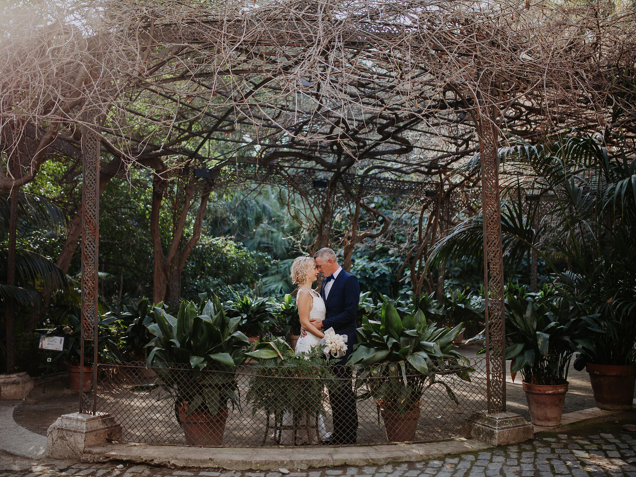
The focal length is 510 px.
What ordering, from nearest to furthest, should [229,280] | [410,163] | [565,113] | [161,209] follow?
[565,113], [410,163], [161,209], [229,280]

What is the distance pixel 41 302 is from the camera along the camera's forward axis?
6.20 meters

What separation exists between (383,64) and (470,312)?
6817 mm

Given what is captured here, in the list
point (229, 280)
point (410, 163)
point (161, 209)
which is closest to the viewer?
point (410, 163)

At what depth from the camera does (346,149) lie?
124 inches

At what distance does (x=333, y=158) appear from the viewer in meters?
9.54

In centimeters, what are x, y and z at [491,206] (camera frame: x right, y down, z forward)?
(145, -26, 427)

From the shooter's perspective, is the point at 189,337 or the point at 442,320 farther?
the point at 442,320

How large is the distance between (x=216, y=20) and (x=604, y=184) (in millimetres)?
4312

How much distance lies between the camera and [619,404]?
16.5ft

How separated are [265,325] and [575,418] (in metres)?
4.83

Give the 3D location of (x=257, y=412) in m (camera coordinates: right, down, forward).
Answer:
(-0.47, 1.36, 4.01)

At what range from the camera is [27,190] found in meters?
8.02

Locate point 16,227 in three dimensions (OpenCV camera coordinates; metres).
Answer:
(-3.65, -0.13, 6.22)

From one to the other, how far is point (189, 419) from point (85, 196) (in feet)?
6.45

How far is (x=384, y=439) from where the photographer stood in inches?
177

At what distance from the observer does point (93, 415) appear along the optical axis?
13.2ft

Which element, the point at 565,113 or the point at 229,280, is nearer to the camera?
the point at 565,113

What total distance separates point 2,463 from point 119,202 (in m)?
7.62

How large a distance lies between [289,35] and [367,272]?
1352cm

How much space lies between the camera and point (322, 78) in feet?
12.3

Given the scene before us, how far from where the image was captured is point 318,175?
9398mm

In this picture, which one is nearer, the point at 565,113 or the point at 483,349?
the point at 483,349
